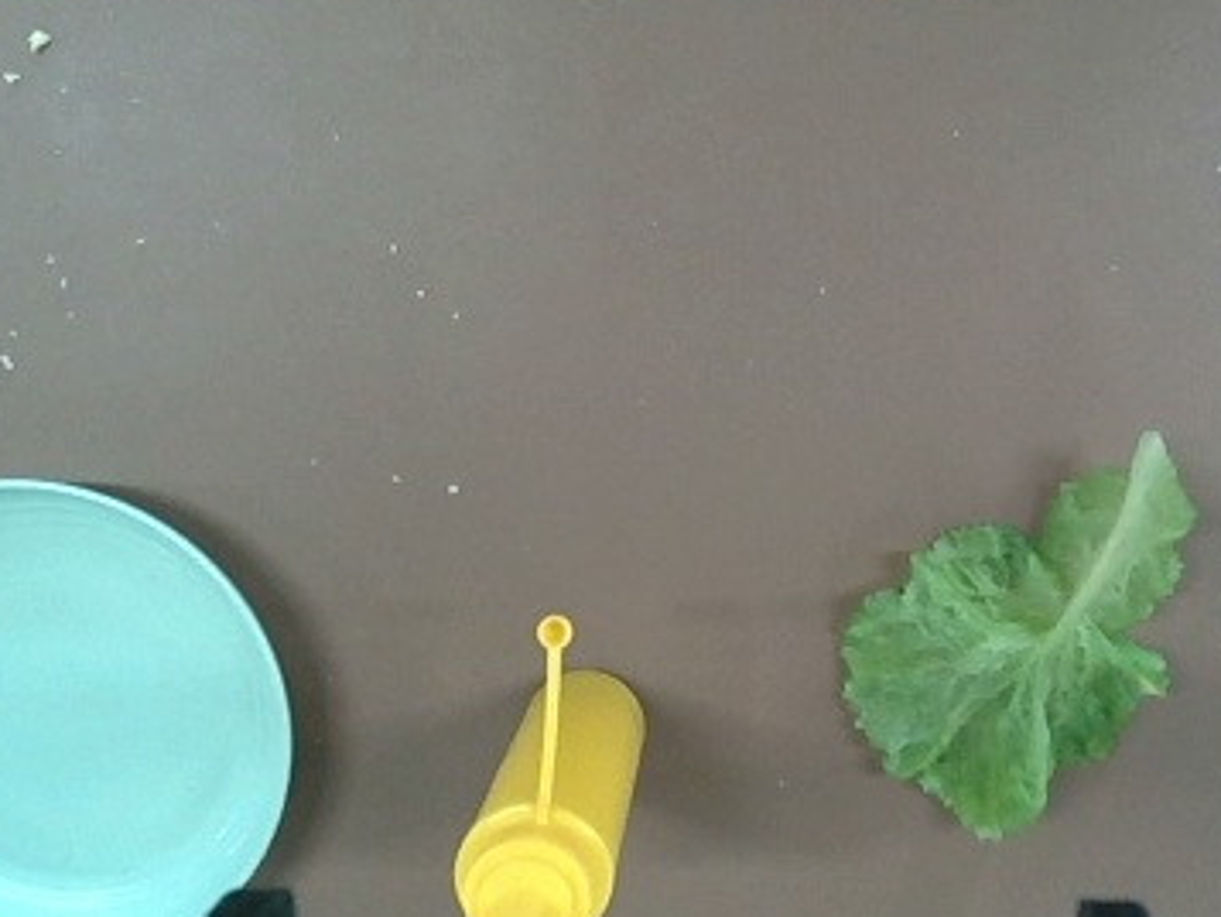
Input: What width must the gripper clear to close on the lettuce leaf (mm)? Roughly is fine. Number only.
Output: 108
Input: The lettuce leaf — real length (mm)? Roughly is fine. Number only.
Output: 160
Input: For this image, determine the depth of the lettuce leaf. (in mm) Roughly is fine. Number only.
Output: 519
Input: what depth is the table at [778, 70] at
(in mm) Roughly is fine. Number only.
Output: 504
